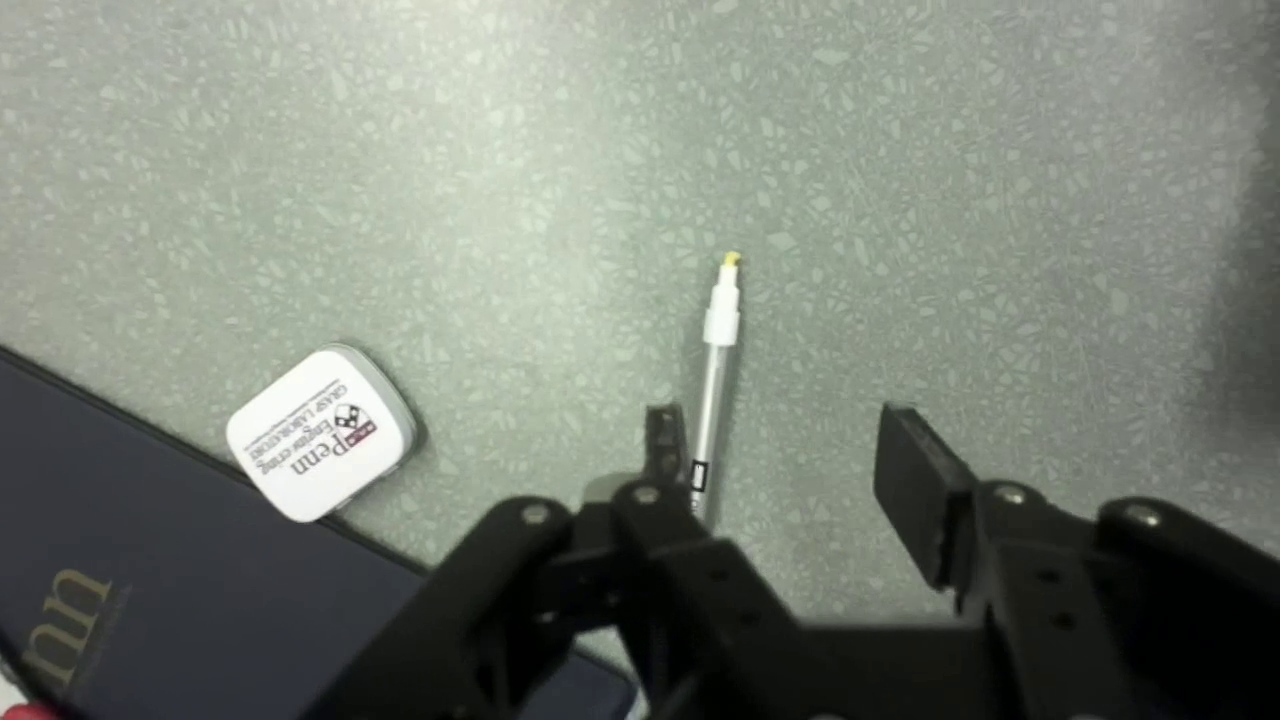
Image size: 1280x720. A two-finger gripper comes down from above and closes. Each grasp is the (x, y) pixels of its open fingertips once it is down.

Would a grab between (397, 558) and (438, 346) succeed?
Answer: No

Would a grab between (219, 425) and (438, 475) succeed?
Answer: Yes

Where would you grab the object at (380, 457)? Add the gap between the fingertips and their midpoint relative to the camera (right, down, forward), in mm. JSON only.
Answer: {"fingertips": [[252, 492], [413, 368]], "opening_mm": 82, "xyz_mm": [-113, 26, 266]}

